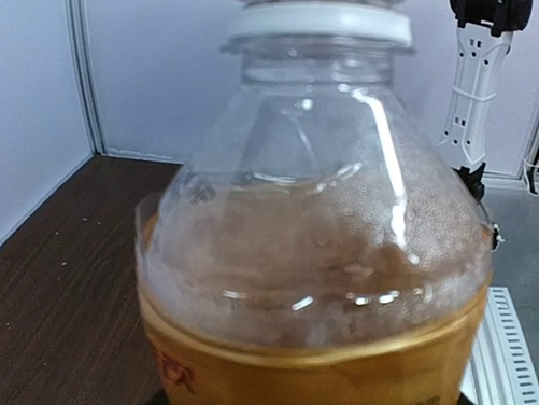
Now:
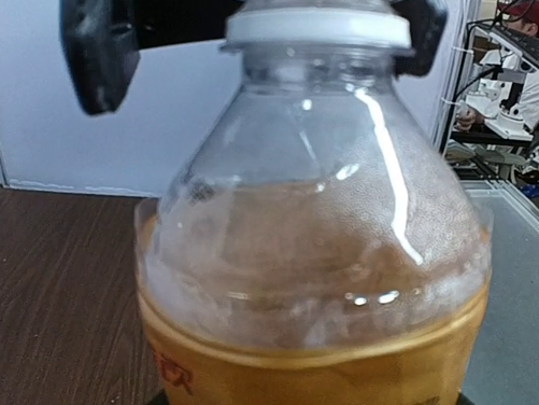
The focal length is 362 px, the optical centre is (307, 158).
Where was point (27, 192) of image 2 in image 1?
[125, 160]
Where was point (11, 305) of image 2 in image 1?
[102, 266]
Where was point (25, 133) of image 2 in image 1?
[126, 104]
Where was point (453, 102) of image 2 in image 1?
out of view
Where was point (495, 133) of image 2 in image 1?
out of view
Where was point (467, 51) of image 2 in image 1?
out of view
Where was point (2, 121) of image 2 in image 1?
[103, 92]
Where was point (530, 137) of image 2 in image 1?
out of view
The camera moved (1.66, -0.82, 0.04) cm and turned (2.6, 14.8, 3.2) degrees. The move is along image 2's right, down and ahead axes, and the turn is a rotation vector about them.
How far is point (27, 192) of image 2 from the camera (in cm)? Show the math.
Match in image 1: (125, 160)
Lens distortion: too large to triangulate
Estimated depth ≈ 61.7 cm
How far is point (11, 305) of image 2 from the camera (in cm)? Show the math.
Match in image 1: (102, 266)
Lens distortion: too large to triangulate
Estimated depth ≈ 36.9 cm
